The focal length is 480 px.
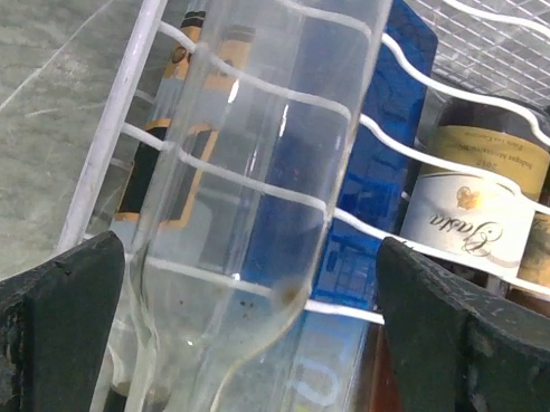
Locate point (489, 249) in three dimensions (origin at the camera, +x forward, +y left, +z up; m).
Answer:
(0.281, -0.124, -0.025)

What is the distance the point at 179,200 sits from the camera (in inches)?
6.87

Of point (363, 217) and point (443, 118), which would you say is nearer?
point (363, 217)

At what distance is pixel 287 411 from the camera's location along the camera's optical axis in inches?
9.79

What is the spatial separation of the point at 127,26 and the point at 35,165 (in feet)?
0.324

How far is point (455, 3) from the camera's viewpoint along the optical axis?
0.249 meters

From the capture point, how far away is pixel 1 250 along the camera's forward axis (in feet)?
0.849

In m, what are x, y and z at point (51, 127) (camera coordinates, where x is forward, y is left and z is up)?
(0.268, 0.126, 0.044)

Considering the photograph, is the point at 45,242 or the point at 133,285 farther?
the point at 45,242

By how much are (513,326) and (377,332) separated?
0.811 feet

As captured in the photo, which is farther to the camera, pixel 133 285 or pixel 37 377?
pixel 133 285

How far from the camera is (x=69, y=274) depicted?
0.110m

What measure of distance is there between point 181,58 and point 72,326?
0.490 feet

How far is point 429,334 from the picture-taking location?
0.102 m

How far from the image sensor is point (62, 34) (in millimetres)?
270

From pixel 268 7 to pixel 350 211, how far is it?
121mm

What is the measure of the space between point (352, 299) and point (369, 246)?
0.030 metres

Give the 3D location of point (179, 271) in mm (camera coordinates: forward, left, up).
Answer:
(175, 34, -24)

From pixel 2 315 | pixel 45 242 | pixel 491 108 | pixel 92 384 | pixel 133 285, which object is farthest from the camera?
pixel 491 108

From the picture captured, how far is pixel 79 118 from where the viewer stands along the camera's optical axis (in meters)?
0.273

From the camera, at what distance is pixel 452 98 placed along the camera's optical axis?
308 millimetres

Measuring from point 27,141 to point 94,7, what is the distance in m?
0.088

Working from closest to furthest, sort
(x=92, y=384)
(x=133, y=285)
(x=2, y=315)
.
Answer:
1. (x=2, y=315)
2. (x=92, y=384)
3. (x=133, y=285)
